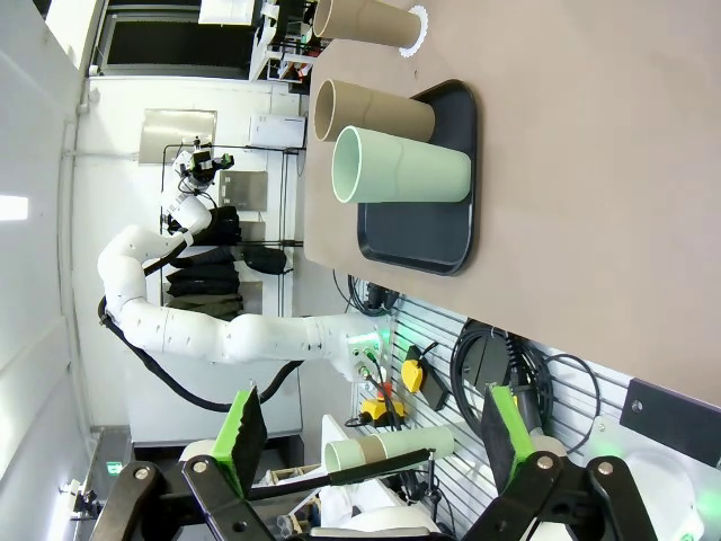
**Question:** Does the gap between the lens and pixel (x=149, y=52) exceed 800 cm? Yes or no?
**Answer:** No

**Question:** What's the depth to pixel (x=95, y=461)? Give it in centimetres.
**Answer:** 343.6 cm

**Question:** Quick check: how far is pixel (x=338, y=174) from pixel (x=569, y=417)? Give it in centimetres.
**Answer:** 46.2 cm

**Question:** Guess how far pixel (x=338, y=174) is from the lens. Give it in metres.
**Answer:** 0.484 m

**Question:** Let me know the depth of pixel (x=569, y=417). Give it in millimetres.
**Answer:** 515 mm

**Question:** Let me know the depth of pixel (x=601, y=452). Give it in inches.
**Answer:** 17.4 in

